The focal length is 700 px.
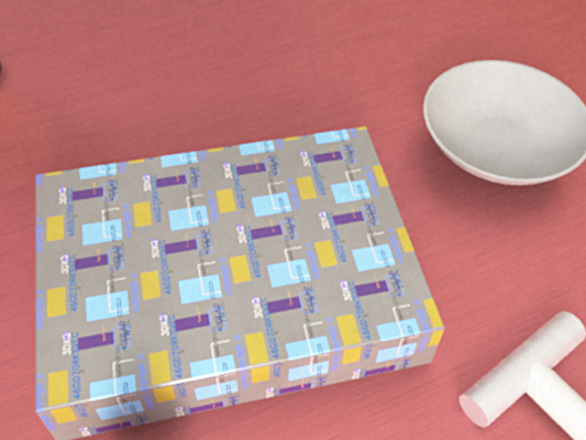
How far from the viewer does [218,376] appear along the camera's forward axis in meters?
0.47

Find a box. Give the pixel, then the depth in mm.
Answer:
[221, 281], 508 mm

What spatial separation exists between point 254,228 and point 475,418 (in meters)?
0.21

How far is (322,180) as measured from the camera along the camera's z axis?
1.855 feet

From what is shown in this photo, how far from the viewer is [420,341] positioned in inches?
19.58

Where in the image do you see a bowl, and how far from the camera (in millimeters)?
(508, 122), 682 millimeters

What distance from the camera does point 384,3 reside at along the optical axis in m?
0.80

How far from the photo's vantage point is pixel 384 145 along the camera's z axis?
666 mm

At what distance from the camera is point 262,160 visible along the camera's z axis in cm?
57.8

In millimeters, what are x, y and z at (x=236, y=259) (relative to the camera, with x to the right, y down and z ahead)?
(-41, 29, 519)

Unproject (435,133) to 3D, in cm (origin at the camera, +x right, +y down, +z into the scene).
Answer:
(13.2, -8.0, 64.3)

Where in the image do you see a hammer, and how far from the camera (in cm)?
[579,421], 48.3 cm

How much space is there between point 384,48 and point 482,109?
13.1 cm

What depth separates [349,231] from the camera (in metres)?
0.54

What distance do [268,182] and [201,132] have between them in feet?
0.45

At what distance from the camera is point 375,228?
21.18 inches

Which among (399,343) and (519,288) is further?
(519,288)

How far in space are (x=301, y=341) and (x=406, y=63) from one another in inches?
14.77
